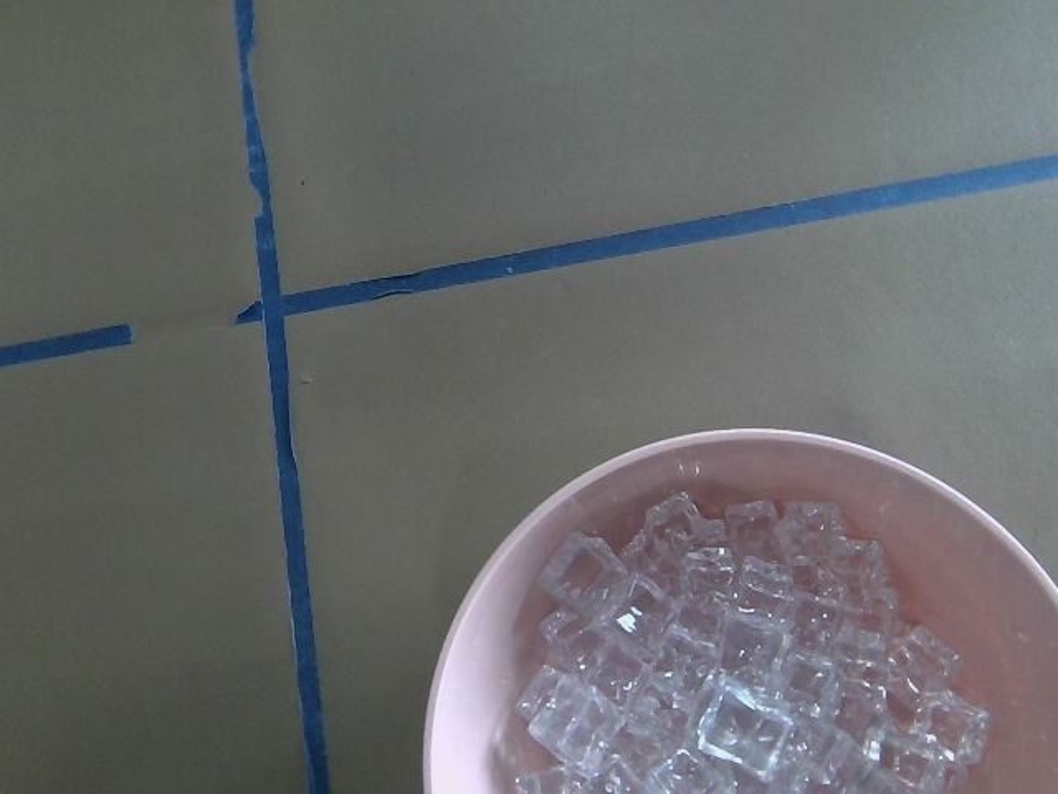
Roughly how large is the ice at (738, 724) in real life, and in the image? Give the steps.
True span: about 3.0 cm
Endpoints: (707, 710), (785, 747)
Apparent span = sqrt((785 - 707)^2 + (747 - 710)^2) = 86 px
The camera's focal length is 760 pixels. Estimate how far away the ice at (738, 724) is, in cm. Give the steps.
Distance = focal length * true span / apparent span = 760 * 3.0 / 86 = 26.5 cm
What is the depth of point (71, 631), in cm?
36.0
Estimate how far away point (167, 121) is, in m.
0.382
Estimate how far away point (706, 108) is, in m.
0.350
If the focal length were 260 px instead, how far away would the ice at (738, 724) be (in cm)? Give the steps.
Distance = focal length * true span / apparent span = 260 * 3.0 / 86 = 9.1 cm
